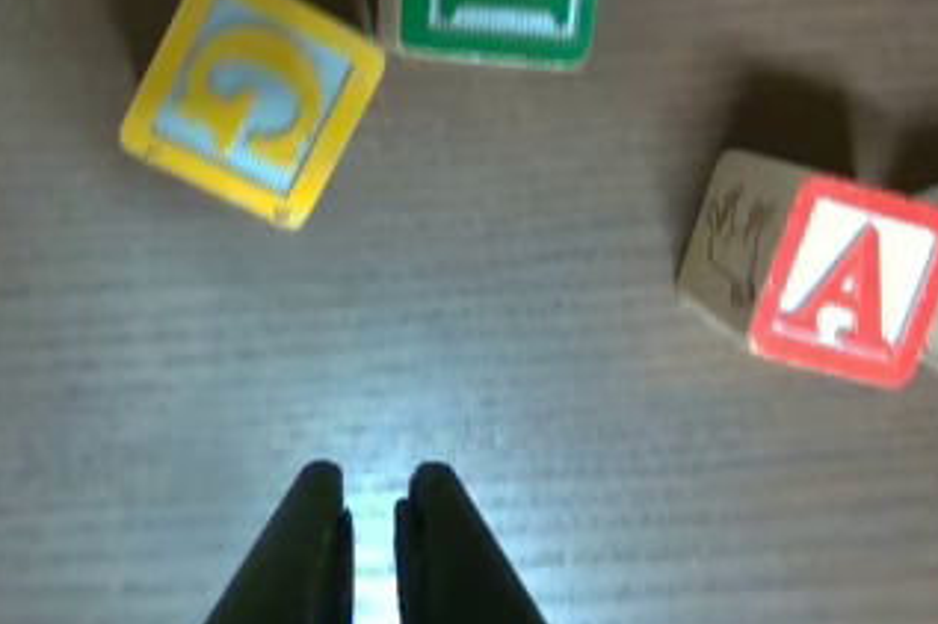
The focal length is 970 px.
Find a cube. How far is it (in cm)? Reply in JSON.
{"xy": [264, 72], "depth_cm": 13.8}
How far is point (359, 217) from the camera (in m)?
0.174
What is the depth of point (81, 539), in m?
0.179
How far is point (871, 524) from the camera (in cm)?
19.4
